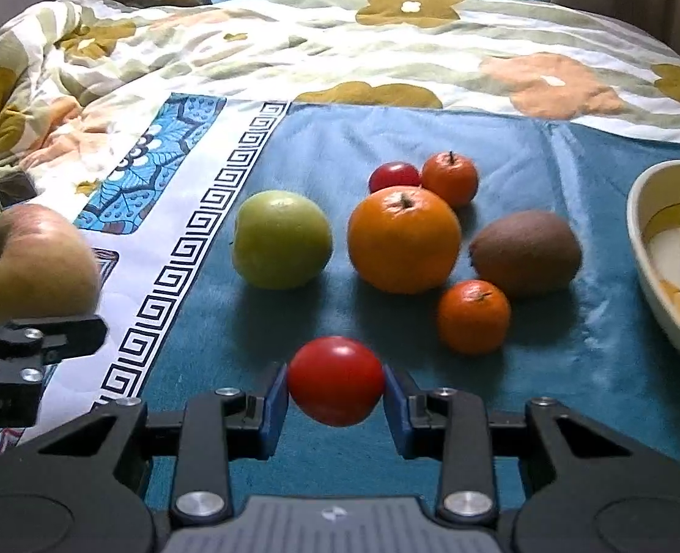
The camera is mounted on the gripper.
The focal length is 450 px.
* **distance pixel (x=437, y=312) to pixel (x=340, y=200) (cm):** 11.9
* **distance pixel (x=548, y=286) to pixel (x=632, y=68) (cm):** 92.8
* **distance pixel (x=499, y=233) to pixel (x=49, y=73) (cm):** 107.3
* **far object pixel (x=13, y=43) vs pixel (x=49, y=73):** pixel (x=49, y=73)
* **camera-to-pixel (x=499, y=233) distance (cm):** 23.4
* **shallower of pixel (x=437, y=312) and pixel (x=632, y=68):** pixel (x=437, y=312)
